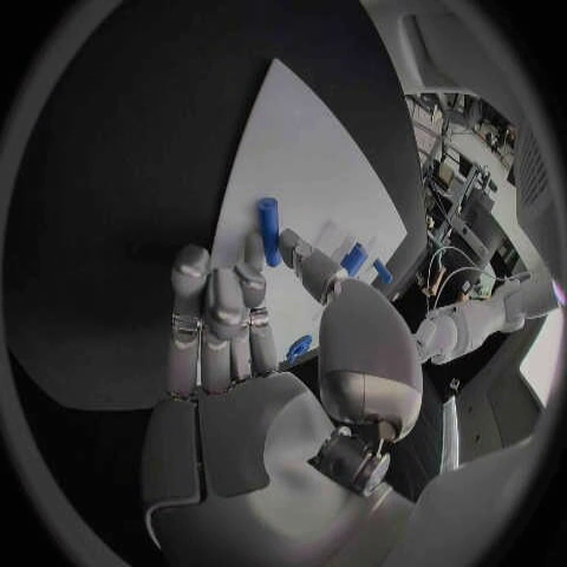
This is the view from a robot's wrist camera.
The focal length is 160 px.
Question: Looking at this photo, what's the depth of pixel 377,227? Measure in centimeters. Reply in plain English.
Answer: Seen from the camera, pixel 377,227 lies at a depth of 21.5 cm.

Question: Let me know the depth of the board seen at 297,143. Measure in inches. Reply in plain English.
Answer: From the lens, the board seen at 297,143 is about 3.9 in away.

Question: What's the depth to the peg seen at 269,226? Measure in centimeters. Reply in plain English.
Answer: In camera coordinates, the peg seen at 269,226 has a depth of 11.7 cm.

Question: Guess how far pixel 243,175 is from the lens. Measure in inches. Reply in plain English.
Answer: The range from the camera to pixel 243,175 is 3.8 in.

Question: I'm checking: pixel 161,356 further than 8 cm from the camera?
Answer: yes

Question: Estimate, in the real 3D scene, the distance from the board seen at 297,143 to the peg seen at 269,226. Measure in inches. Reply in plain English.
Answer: The peg seen at 269,226 lies at a distance from the board seen at 297,143 of about 2.1 in.

